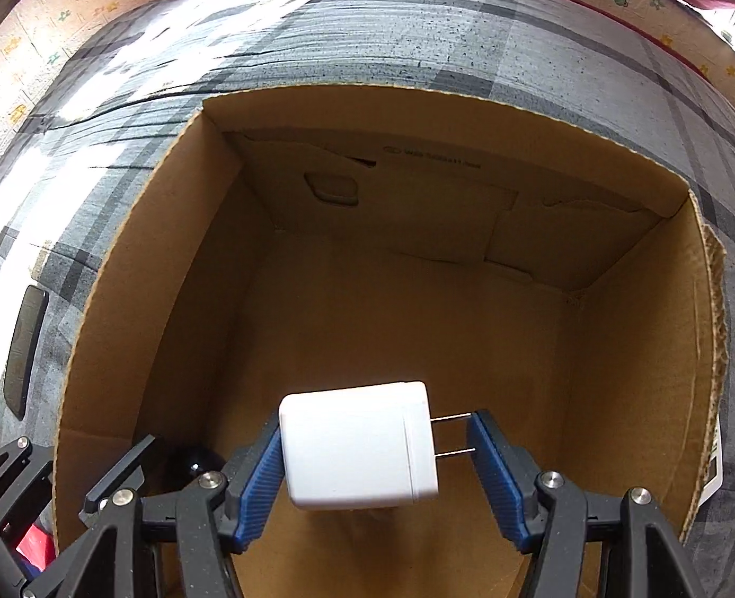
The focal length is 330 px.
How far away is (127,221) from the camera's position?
103mm

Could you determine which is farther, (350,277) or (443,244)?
(350,277)

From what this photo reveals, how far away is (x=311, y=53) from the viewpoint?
1.046 ft

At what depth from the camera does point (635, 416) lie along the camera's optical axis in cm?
8.8

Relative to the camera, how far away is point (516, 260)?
170 mm

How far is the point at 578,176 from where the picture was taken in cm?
9.9

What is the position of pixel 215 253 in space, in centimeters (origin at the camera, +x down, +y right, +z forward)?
(-2.5, -8.0, 15.9)

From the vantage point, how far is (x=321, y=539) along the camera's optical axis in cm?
14.7

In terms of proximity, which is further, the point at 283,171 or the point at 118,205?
the point at 118,205

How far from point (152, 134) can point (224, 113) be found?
29.0cm

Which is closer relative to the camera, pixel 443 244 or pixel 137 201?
pixel 137 201

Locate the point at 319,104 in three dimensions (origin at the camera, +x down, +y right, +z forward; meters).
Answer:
(-0.076, -0.019, 0.111)

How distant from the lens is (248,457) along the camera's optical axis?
85 millimetres

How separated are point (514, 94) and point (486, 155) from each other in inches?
9.27

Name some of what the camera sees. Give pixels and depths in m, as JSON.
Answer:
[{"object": "large white rectangular plug-in charger", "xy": [357, 445], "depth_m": 0.093}]

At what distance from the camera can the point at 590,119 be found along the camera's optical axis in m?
0.245

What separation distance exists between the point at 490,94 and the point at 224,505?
0.353 m

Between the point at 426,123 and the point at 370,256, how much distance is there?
104mm
